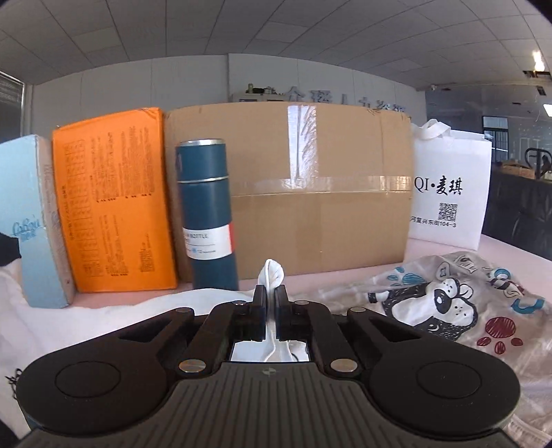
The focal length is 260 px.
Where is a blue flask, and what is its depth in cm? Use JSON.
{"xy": [207, 217], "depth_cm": 29.4}
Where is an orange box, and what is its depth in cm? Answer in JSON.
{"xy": [114, 213], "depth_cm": 33.8}
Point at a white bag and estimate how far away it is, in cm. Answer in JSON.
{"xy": [449, 193], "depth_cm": 43.8}
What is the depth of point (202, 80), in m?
3.350
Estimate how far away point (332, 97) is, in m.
3.962
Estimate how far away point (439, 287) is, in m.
0.282
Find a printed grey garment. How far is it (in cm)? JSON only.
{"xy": [449, 300], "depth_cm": 26.9}
